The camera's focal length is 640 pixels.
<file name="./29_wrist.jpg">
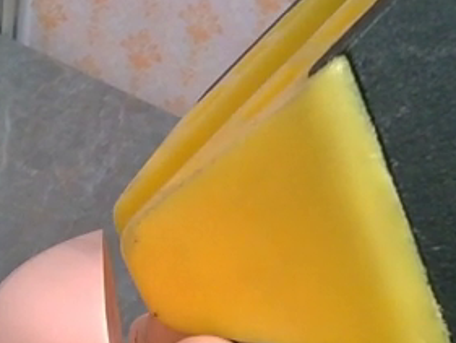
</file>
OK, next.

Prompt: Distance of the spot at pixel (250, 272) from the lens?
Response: 7.4 cm

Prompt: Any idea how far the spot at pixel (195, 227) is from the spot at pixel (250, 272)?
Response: 0.9 cm

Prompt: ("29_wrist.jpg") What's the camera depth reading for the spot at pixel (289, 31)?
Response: 11.5 cm

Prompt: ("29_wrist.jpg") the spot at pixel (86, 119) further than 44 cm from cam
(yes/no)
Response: yes

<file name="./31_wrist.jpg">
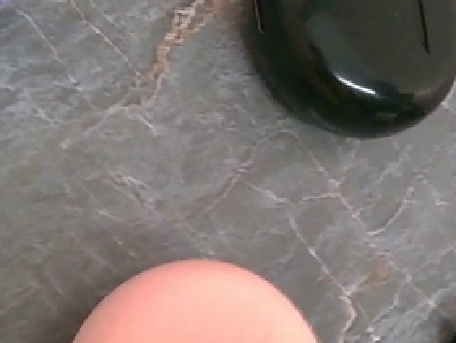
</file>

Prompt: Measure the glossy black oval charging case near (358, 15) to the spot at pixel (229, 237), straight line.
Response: 4.9 cm

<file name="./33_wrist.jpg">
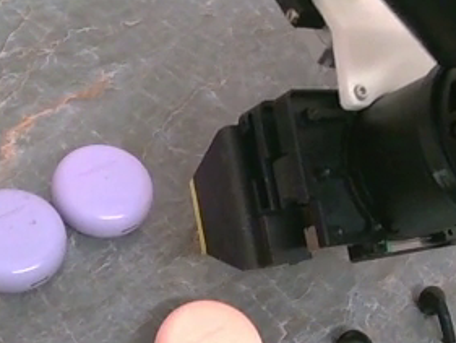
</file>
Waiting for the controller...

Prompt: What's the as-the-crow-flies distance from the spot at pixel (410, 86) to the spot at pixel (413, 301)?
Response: 15.2 cm

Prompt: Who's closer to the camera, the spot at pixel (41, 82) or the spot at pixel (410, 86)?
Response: the spot at pixel (410, 86)

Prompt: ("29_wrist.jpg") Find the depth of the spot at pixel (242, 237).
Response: 7.3 cm

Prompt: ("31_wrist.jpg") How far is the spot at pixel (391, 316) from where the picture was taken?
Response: 13.9 cm

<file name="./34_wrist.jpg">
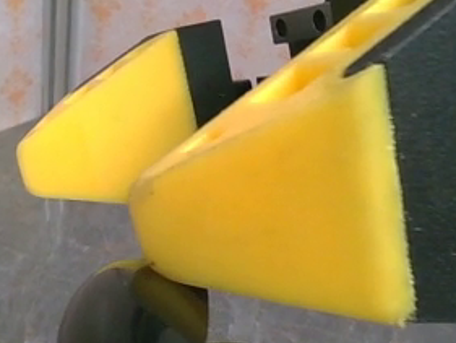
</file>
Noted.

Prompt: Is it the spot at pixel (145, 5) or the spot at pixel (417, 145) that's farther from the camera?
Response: the spot at pixel (145, 5)

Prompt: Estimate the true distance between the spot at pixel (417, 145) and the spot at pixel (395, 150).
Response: 0.4 cm

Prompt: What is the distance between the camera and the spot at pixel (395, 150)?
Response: 8.1 cm

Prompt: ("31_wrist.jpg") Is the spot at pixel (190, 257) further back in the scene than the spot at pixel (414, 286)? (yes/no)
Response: no

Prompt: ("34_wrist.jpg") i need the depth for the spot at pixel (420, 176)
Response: 8.3 cm

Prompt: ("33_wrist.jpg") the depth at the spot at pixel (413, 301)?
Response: 34.3 cm

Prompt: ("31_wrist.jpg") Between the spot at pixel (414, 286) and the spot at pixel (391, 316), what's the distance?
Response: 1.0 cm

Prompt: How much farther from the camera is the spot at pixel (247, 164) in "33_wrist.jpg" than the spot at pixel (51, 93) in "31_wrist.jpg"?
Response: 14.7 cm

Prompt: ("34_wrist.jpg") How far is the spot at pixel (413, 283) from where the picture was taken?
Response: 8.5 cm

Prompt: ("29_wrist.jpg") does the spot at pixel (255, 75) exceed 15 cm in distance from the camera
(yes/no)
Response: no

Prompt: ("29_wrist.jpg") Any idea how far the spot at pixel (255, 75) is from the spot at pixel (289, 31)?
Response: 1.0 cm

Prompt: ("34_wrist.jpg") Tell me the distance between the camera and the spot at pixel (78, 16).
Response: 87.0 cm

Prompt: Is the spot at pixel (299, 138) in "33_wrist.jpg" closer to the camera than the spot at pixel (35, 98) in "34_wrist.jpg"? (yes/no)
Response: yes

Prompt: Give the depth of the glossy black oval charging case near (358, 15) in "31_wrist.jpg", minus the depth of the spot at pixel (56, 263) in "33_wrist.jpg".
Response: -15.3 cm

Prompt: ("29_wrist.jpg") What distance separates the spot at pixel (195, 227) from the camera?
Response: 7.6 cm

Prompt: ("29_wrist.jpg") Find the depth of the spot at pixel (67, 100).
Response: 72.4 cm

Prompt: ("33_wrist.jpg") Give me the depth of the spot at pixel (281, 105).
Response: 23.9 cm

